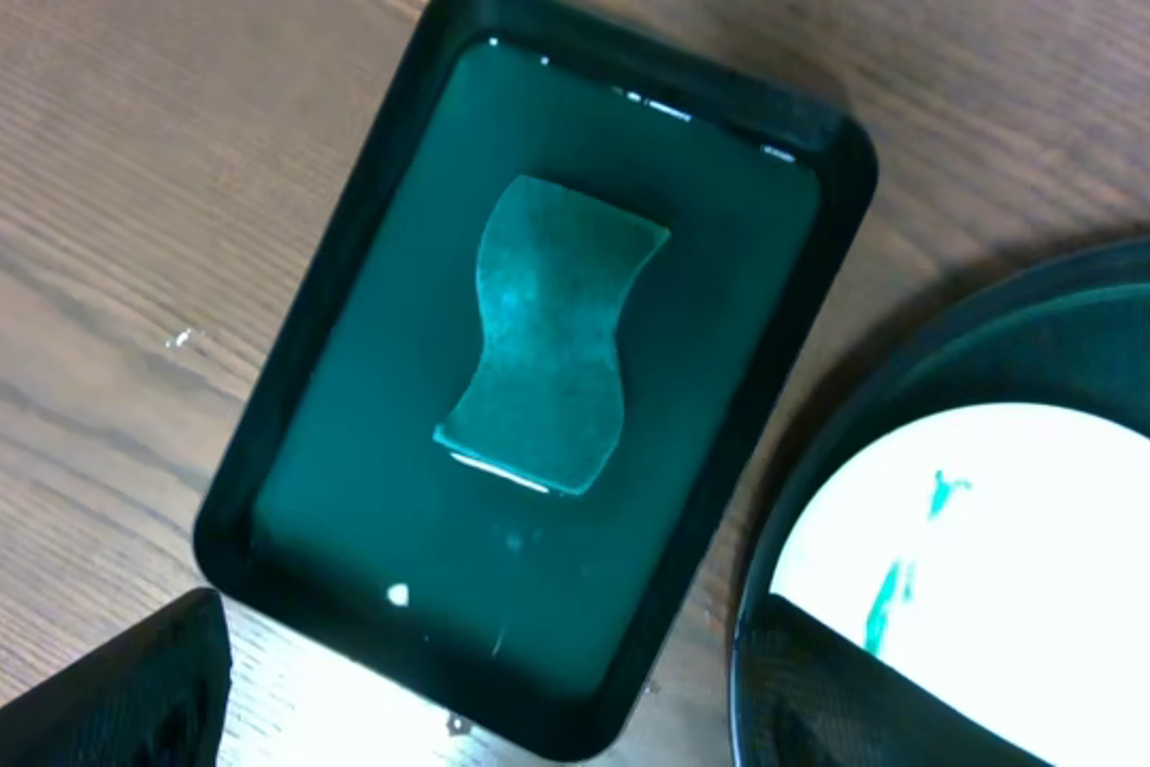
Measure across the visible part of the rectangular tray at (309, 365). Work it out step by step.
Physical size: about 27.2 cm
Opposite edges: (383, 674), (673, 50)
Size in pixels = sqrt((673 - 383)^2 + (674 - 50)^2) = 688 px
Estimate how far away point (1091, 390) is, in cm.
27.8
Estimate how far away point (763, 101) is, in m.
0.26
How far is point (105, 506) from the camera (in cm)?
32.3
